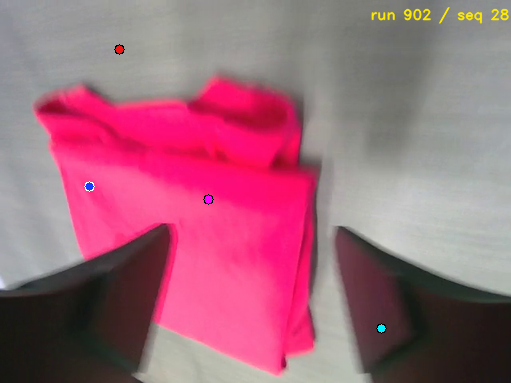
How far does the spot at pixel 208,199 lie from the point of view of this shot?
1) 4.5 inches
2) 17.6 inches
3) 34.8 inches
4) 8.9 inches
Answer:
4
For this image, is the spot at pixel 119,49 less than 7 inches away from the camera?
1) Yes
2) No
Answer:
2
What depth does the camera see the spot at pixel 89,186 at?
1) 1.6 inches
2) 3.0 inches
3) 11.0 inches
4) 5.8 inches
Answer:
3
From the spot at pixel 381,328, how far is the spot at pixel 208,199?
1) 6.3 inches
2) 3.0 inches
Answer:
1
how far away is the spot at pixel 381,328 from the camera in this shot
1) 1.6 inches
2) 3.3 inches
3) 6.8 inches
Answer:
2
